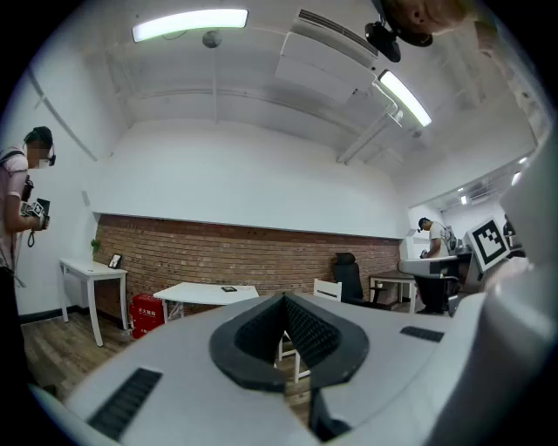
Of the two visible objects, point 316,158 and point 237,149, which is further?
point 316,158

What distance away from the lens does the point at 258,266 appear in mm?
1474

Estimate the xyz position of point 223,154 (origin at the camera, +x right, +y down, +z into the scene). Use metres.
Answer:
(-0.752, -0.928, 1.529)

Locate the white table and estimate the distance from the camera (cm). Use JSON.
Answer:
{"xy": [205, 292], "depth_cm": 96.6}

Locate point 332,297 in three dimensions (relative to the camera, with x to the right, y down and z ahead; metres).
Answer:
(0.465, 0.654, 1.047)

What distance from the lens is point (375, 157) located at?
2.263 metres

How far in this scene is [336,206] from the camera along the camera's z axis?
1.857 metres

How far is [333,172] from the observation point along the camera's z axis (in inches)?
79.77

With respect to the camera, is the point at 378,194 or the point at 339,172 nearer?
the point at 339,172

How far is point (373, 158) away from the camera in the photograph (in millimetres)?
2281

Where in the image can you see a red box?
(146, 314)

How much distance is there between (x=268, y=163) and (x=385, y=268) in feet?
9.179

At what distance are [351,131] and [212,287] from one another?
3.043 m

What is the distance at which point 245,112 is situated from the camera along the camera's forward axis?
5.222ft

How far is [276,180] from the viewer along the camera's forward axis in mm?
1661

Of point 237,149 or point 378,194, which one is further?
point 378,194

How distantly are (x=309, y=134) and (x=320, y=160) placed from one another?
52.5 centimetres

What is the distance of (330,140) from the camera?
2076 mm

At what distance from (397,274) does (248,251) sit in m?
2.351
